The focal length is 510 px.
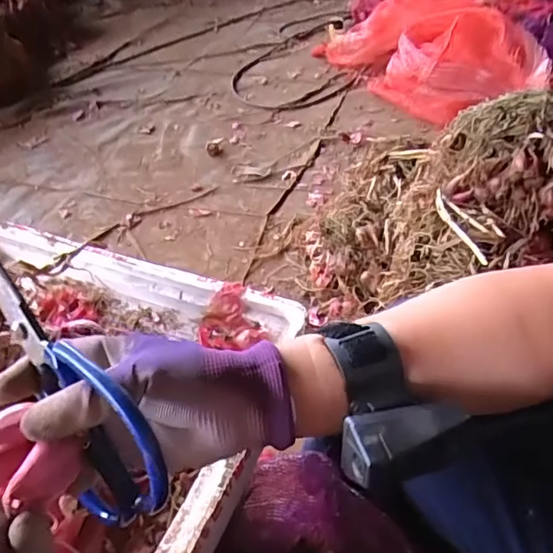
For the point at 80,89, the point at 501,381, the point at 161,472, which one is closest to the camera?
the point at 161,472

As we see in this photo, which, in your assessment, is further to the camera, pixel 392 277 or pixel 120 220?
pixel 120 220

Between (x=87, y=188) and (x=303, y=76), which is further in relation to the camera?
(x=303, y=76)

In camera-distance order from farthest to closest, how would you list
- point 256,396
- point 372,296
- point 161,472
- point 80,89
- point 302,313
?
1. point 80,89
2. point 372,296
3. point 302,313
4. point 256,396
5. point 161,472

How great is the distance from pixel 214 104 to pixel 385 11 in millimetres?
629

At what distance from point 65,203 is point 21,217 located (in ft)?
0.35

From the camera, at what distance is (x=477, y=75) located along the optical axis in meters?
1.44

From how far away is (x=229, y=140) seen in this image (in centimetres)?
142.1

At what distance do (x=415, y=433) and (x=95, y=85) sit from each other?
1692mm

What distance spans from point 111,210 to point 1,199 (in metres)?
0.30

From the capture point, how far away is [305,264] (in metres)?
1.04

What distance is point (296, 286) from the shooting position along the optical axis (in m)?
1.01

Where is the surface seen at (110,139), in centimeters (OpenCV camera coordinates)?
(-46.8, -38.7, 145.4)

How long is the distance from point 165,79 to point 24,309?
1.60 metres

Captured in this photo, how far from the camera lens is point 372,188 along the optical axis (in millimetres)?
1131

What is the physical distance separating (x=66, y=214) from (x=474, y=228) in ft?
3.00

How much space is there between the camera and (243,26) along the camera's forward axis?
6.638 feet

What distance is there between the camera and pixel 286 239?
1.12m

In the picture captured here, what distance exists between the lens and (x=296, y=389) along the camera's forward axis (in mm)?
282

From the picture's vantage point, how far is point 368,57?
1.75 metres

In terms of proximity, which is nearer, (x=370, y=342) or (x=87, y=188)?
(x=370, y=342)

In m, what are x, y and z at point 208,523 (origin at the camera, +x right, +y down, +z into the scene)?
(-0.046, 0.167, 0.342)

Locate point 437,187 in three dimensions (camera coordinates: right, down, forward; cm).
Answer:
(29.0, -15.9, 92.6)
